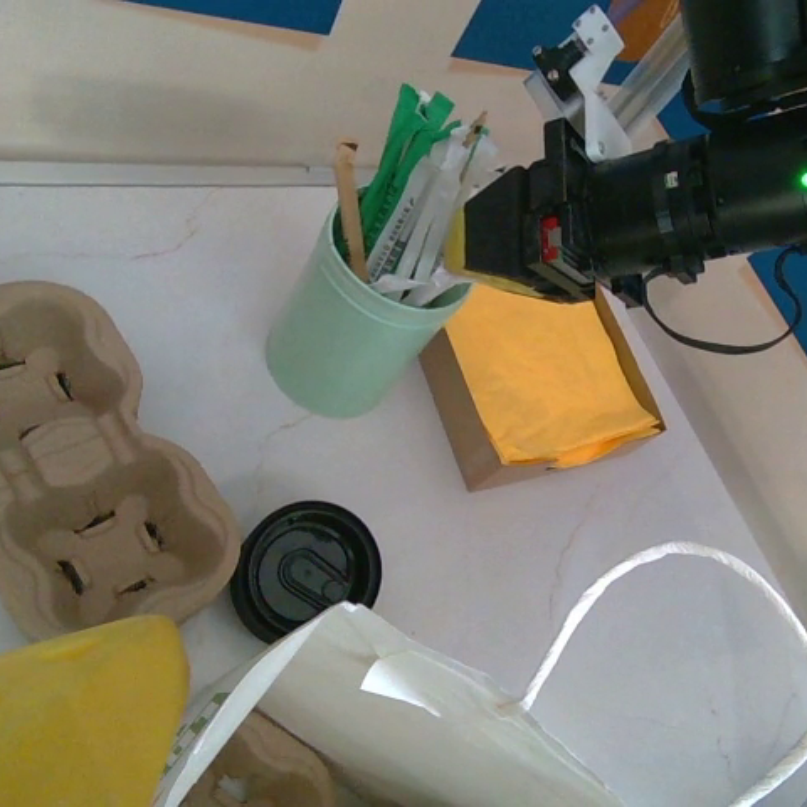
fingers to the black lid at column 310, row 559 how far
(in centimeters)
37.0
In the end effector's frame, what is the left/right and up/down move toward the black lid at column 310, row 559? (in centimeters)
left 13.1, down 20.9
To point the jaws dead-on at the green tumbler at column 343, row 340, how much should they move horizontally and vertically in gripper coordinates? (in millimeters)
left 112, down 83
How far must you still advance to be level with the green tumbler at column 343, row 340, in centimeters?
35.0
